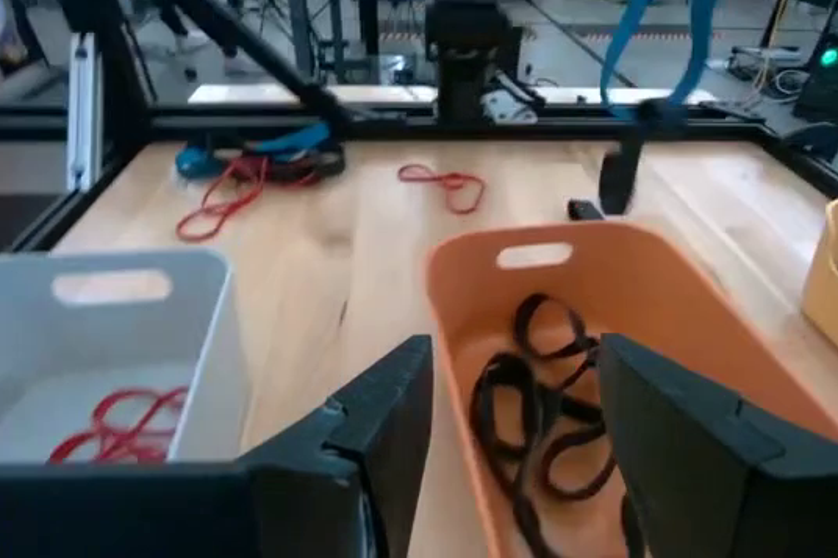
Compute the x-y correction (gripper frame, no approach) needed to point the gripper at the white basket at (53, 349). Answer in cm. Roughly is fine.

24 centimetres left, then 8 centimetres down

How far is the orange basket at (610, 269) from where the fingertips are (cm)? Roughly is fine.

about 23 centimetres

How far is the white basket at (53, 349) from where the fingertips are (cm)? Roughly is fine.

about 30 centimetres

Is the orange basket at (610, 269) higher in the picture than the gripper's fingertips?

yes

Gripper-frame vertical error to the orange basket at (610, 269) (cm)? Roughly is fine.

5 centimetres down

